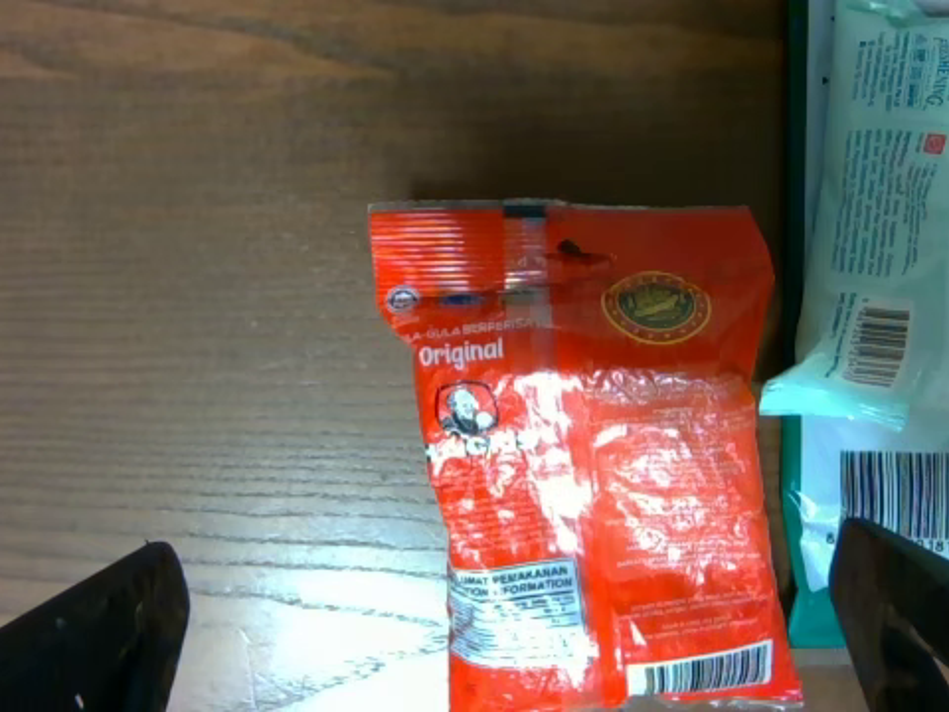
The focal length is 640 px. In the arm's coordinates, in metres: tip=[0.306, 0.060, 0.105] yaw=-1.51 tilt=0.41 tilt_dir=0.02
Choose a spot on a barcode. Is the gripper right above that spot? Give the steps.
Barcode: pixel (878, 339)
Going straight down, the gripper lands at: (488, 475)
Offset right in the picture: about 0.110 m
Offset up in the picture: about 0.038 m
Picture right, in the arm's axes = (cos(yaw), sin(yaw)) = (cos(-1.51), sin(-1.51)) = (0.061, -0.998)
Picture up, in the arm's axes = (-sin(yaw), cos(yaw)) = (0.998, 0.061)
Move = offset right * picture right + offset up * picture up = 0.110 * (0.061, -0.998) + 0.038 * (0.998, 0.061) = (0.045, -0.107) m
Target = tip + move = (0.306, 0.060) + (0.045, -0.107) = (0.351, -0.047) m
Length of the move = sqrt(0.045^2 + (-0.107)^2) = 0.116 m
Lined up (within 0.02 m)? 0.116 >= 0.02, so no
